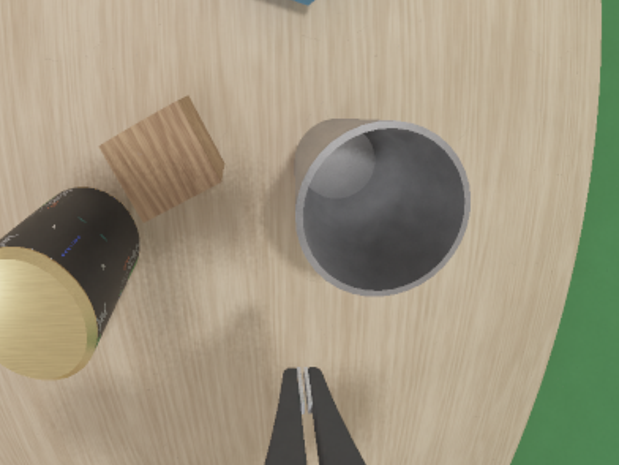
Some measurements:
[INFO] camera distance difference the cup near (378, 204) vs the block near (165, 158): 42 mm
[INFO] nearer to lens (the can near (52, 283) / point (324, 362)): the can near (52, 283)
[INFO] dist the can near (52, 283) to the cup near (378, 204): 180 mm
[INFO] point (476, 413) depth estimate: 389 mm
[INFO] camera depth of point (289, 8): 249 mm
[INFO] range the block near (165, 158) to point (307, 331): 168 mm
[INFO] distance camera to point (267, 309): 317 mm
